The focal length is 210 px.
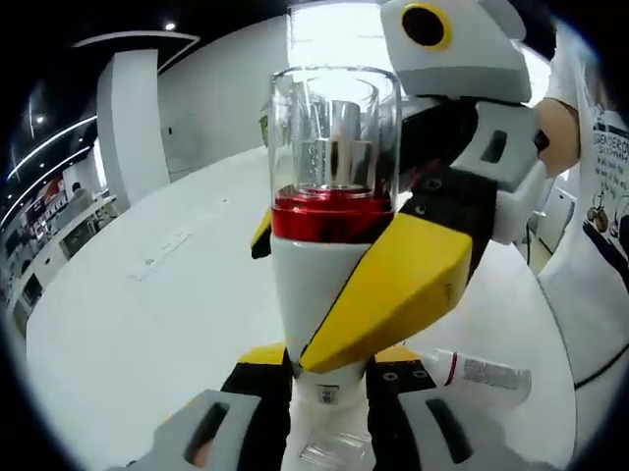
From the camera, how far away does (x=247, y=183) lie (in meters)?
0.546

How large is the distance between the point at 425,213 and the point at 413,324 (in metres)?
0.028

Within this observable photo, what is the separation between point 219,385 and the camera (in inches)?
4.76

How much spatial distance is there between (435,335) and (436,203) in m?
0.154

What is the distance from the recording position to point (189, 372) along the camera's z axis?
0.125 m

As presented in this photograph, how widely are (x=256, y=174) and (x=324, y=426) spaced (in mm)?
687

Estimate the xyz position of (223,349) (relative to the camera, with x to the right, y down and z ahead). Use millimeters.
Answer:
(-86, 87, 149)

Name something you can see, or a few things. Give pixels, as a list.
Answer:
- small white bottle (484,374)
- white table (138,334)

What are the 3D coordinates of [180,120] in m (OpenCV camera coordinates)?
(-2.051, -1.835, 2.009)

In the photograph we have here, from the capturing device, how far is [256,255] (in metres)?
0.098

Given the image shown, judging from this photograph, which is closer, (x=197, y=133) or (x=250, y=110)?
(x=250, y=110)

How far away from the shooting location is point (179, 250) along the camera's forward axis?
0.278m

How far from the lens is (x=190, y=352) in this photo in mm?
141

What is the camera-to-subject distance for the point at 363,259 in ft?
0.162

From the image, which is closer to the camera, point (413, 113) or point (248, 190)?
point (413, 113)

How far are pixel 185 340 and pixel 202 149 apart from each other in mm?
2957

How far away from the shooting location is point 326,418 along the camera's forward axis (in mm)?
105
